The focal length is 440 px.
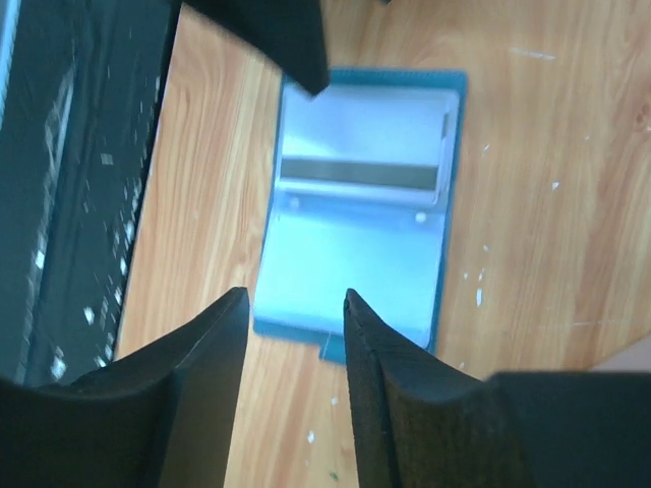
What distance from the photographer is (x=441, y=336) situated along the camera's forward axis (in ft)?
0.797

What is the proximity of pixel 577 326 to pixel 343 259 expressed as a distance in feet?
0.412

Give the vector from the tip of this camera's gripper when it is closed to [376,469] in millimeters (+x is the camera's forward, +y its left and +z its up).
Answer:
(-77, -20, -18)

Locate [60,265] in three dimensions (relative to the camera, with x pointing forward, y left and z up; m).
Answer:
(0.289, 0.180, -0.015)

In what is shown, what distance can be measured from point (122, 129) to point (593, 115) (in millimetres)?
276

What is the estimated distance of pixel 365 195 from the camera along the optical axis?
0.238 metres

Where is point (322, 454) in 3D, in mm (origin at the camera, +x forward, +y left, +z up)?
(256, 2, -123)

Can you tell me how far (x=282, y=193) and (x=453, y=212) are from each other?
9.5cm

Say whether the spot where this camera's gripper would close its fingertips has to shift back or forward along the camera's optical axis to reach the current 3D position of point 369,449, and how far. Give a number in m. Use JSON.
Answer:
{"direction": "back", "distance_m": 0.068}

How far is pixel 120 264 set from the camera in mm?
282

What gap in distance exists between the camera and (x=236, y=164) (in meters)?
0.266

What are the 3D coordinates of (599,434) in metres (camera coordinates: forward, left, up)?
(0.031, -0.019, -0.013)

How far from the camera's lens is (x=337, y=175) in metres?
0.242

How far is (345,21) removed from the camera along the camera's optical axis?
254 millimetres

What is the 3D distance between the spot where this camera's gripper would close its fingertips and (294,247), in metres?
0.099

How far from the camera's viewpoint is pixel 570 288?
0.231 m

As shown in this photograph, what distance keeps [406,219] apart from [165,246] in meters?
0.152

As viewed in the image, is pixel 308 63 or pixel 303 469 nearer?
pixel 308 63

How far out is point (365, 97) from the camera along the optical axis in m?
0.241

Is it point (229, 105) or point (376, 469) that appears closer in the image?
point (376, 469)

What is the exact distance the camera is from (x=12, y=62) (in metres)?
0.294

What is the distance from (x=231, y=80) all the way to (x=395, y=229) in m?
0.137

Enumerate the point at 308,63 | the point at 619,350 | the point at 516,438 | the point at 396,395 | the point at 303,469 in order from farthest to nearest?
the point at 303,469
the point at 619,350
the point at 308,63
the point at 396,395
the point at 516,438

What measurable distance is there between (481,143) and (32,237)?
0.295 metres

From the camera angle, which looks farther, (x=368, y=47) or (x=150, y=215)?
(x=150, y=215)

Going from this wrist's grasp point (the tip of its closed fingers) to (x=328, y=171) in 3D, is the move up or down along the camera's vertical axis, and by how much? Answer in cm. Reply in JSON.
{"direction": "up", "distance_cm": 5.9}

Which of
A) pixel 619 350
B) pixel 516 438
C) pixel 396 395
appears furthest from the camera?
pixel 619 350
